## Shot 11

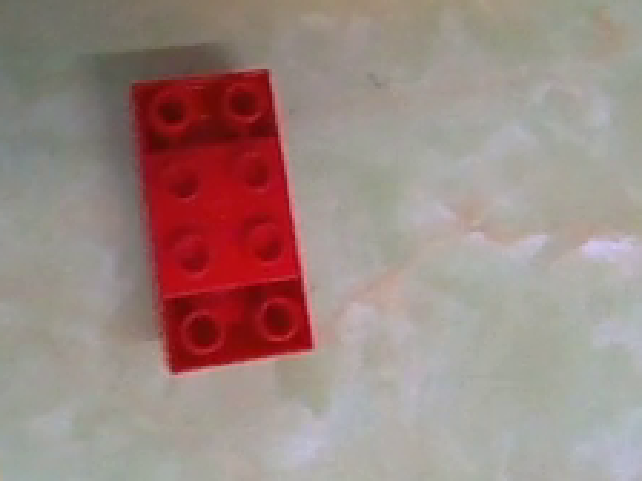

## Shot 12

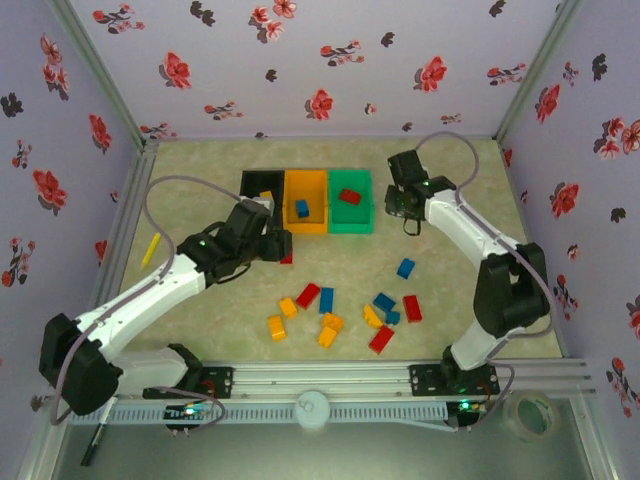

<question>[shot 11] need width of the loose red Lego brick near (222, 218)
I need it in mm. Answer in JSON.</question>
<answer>{"value_mm": 31}</answer>
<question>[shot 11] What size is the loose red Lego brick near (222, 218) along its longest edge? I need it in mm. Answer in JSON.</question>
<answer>{"value_mm": 63}</answer>
